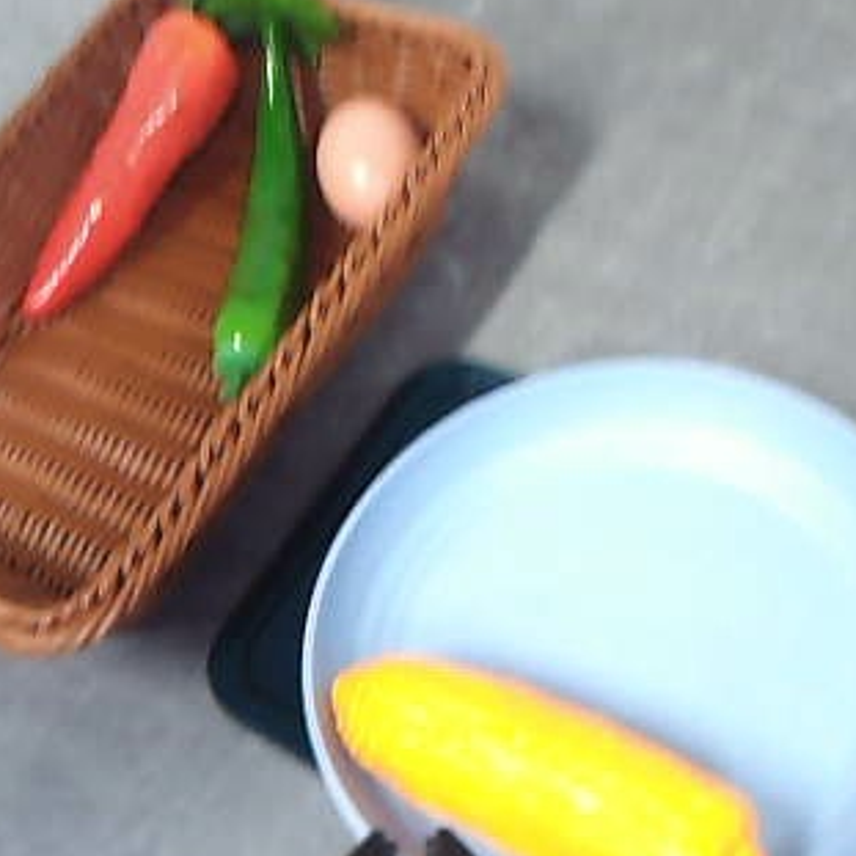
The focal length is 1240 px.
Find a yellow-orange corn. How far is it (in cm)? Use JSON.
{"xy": [549, 788], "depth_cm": 34.1}
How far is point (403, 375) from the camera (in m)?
0.488
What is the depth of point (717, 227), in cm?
49.0
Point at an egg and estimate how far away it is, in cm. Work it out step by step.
Position in the image: (370, 158)
Edges: (334, 215), (390, 102)
Size in pixels = sqrt((390 - 334)^2 + (215 - 102)^2) = 126 px
True size: about 5.2 cm
Depth = focal length * true size / size in pixels = 1240 * 5.2 / 126 = 51.2 cm
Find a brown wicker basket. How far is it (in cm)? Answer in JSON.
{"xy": [28, 439], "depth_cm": 50.0}
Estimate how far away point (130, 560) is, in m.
0.393
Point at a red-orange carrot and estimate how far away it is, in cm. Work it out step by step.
Position in the image: (138, 158)
Edges: (77, 298), (211, 20)
Size in pixels = sqrt((211 - 77)^2 + (298 - 20)^2) = 309 px
True size: about 12.6 cm
Depth = focal length * true size / size in pixels = 1240 * 12.6 / 309 = 50.6 cm
